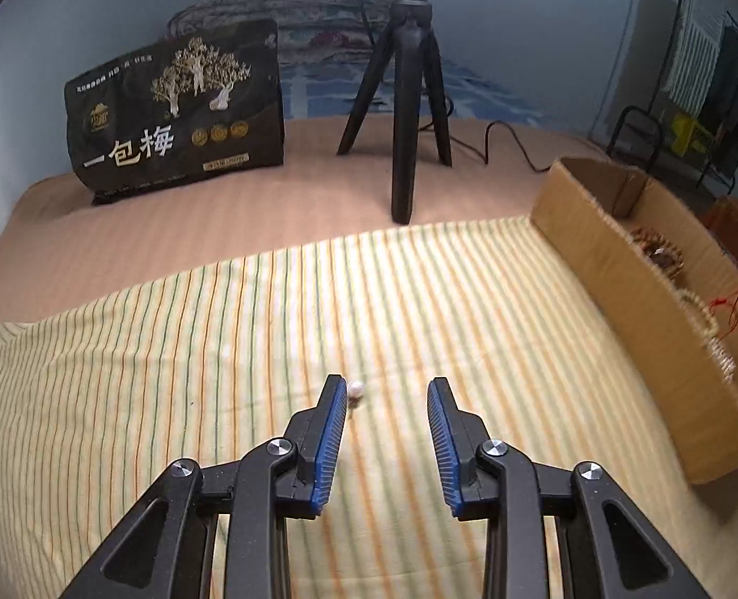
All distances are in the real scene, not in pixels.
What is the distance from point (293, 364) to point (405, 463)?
0.239 ft

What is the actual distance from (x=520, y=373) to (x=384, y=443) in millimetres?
82

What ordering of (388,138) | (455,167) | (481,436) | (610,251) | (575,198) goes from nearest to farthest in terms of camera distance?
(481,436)
(610,251)
(575,198)
(455,167)
(388,138)

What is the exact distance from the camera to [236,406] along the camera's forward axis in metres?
0.143

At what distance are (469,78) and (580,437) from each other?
1002 mm

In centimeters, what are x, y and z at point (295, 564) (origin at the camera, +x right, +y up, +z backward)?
(-3.2, -10.7, -9.8)

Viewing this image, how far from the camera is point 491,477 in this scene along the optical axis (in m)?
0.071

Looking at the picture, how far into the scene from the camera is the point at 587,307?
19.1 cm

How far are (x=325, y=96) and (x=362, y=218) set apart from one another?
41.9cm

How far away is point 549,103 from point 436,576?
206.8 centimetres

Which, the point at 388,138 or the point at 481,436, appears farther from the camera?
the point at 388,138

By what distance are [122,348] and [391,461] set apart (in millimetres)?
166

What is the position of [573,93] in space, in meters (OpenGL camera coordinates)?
(1.180, 1.221, -1.344)

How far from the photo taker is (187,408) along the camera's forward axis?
13.9cm

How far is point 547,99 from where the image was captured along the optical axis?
4.570 ft

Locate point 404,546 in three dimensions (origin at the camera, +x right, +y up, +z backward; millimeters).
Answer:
(13, -101, -105)

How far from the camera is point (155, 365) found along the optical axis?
0.151m

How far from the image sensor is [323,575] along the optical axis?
0.313 ft

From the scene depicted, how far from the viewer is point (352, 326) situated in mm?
176

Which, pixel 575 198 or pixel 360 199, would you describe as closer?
pixel 575 198

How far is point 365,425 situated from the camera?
141 millimetres

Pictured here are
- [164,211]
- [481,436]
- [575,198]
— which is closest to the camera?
[481,436]

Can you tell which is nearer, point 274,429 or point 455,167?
point 274,429
